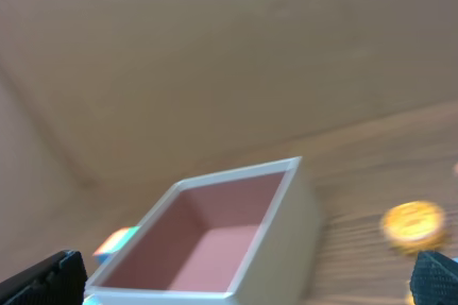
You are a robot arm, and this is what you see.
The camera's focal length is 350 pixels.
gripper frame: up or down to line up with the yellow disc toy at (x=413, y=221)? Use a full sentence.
In the gripper's frame, the vertical direction toward the yellow disc toy at (x=413, y=221) is down.
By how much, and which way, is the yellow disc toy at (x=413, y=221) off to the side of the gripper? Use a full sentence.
Taken left-right from the claw, the yellow disc toy at (x=413, y=221) is located 160mm to the right.
